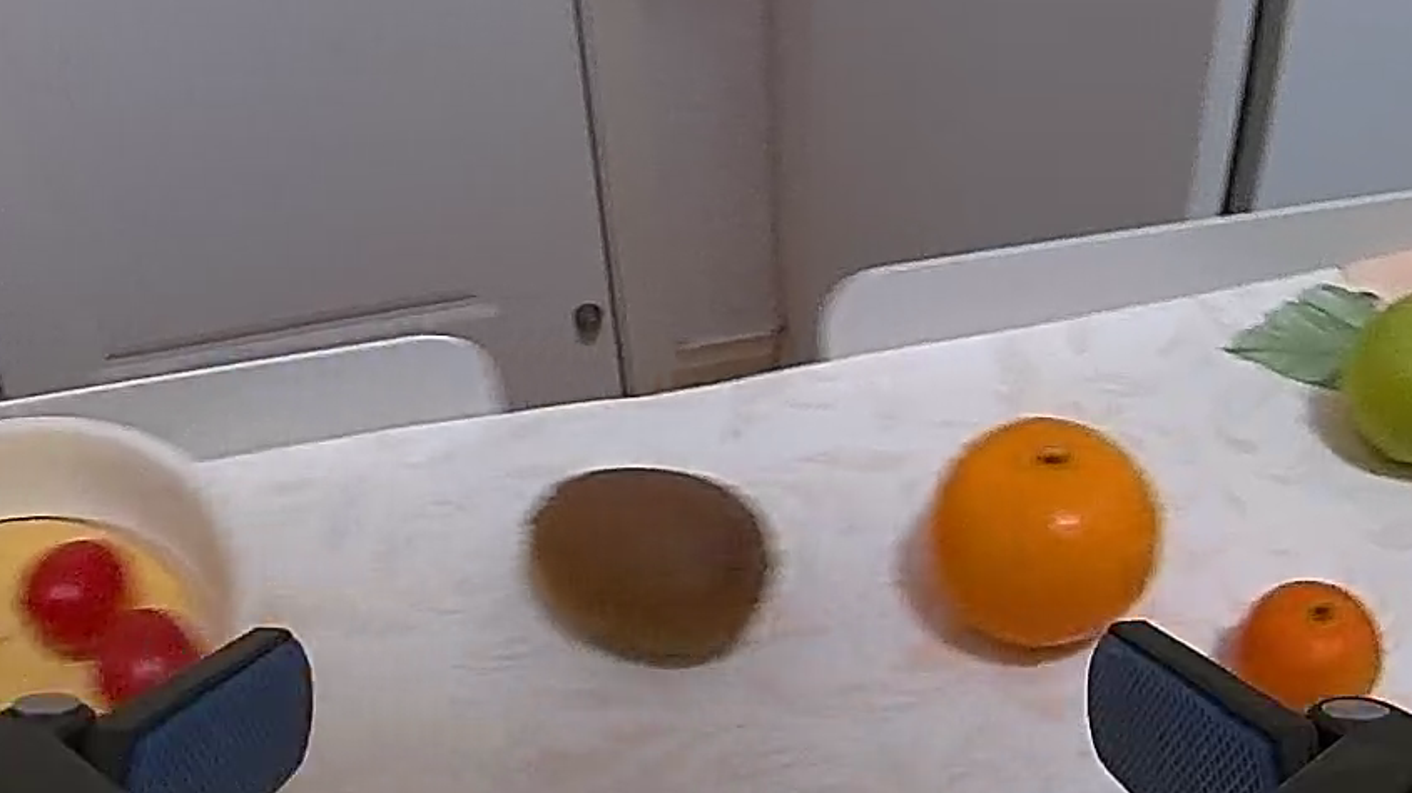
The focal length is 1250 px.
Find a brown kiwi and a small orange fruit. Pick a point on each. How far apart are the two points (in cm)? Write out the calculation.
Brown kiwi: at (647, 566), depth ≈ 30.6 cm
Small orange fruit: at (1046, 528), depth ≈ 29.0 cm
Difference in the image plane ≈ 9.7 cm
Depth difference = 30.6 − 29.0 = 1.6 cm
Total distance = √(difference in the image plane² + depth difference²) = √(9.7² + 1.6²) = 9.8 cm
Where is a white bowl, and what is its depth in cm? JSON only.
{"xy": [7, 468], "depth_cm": 34.9}
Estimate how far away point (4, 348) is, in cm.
129.9
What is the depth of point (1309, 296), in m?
0.41
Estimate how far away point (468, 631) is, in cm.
32.6
